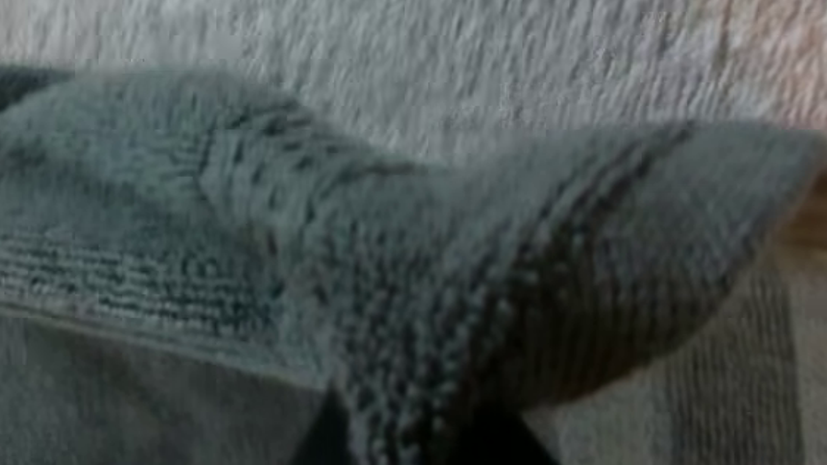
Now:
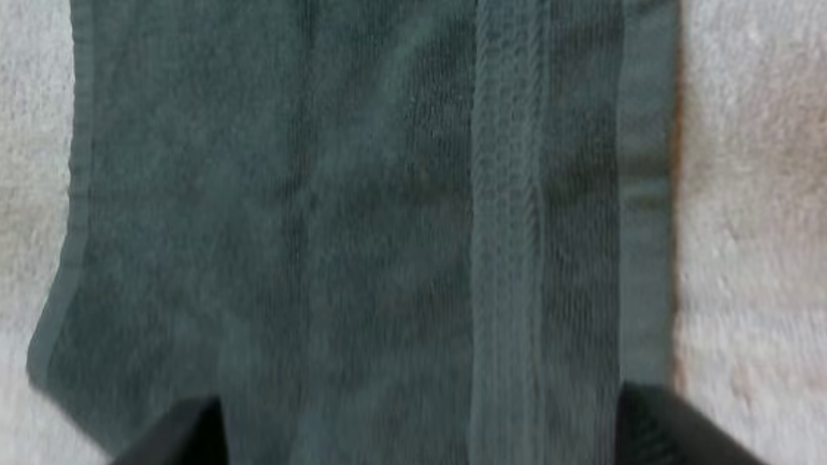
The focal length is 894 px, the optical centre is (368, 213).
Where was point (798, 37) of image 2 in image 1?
out of view
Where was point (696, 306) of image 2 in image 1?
out of view
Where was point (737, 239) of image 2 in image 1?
out of view
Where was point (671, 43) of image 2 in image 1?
out of view
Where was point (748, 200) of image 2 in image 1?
out of view
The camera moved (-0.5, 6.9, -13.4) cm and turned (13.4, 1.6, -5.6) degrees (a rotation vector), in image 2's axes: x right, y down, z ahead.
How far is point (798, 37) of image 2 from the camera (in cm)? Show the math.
In image 1: out of view, so can't triangulate
Depth by eye: about 30.5 cm
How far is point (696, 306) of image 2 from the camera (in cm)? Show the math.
In image 1: out of view, so can't triangulate
Depth by eye: about 32.1 cm
